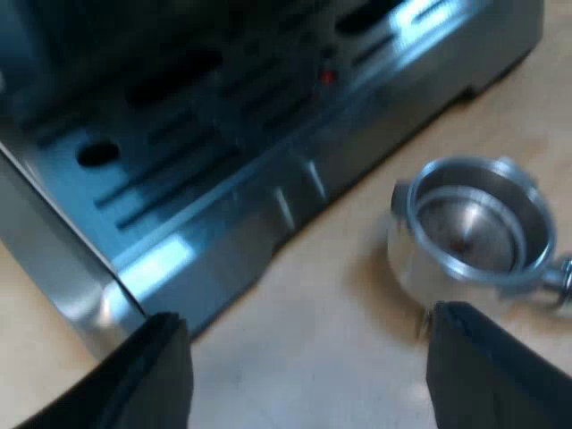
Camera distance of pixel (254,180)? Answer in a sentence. It's about 23.7 cm away.
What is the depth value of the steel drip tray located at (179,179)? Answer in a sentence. It's roughly 23.5 cm from the lens.
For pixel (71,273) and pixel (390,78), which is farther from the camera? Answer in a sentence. Pixel (390,78) is the more distant one.
